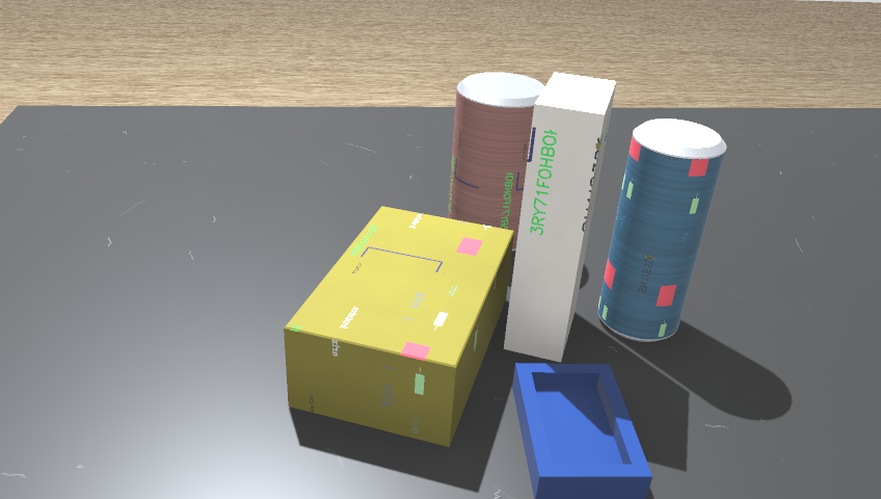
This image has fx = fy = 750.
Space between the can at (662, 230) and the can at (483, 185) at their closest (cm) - 8.3cm
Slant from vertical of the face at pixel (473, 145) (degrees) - 0°
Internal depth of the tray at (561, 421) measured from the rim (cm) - 1.0cm
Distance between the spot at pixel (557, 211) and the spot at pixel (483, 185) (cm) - 13.1cm
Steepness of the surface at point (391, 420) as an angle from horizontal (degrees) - 90°
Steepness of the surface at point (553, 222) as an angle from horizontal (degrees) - 90°
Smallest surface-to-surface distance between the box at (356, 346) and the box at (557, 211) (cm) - 1.0cm
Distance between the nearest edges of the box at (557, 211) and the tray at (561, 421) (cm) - 2.2cm
